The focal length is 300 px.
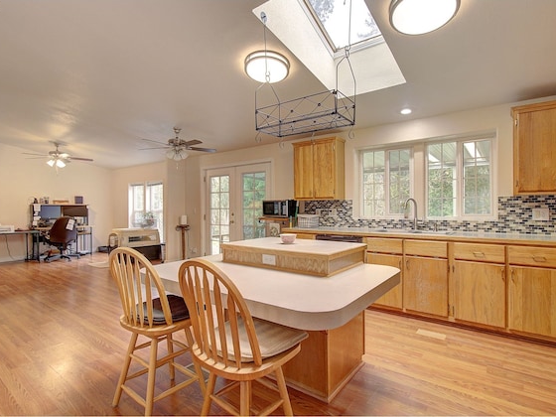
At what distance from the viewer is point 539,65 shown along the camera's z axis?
237cm

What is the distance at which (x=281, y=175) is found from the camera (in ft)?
15.6

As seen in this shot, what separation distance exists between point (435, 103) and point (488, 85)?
48 cm

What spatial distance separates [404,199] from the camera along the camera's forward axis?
3.75 m

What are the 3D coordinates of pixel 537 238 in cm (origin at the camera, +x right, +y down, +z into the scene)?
(221, 26, 261)

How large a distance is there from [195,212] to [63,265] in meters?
2.81

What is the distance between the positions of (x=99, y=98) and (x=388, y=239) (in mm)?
3776

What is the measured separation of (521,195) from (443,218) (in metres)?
0.77

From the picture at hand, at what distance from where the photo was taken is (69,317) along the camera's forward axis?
308 cm

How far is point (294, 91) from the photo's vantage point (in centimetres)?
306

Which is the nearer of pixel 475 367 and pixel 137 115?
pixel 475 367

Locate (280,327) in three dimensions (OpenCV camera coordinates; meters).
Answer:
(0.01, 0.59, 1.50)

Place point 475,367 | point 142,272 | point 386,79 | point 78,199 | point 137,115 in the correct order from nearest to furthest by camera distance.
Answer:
point 142,272, point 475,367, point 386,79, point 137,115, point 78,199

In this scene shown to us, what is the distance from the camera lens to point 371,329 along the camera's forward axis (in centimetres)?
282

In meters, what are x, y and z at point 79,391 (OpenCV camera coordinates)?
(-1.26, 1.16, 1.87)

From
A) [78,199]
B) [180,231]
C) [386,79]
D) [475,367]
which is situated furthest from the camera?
[78,199]

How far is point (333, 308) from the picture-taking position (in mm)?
1151

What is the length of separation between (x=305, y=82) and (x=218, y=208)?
3.40 metres

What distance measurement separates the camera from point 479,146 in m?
3.34

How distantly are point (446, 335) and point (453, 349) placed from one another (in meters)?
0.31

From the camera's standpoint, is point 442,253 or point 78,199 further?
point 78,199

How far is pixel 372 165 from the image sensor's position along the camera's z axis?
4.01 meters

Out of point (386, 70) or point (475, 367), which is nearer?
point (475, 367)
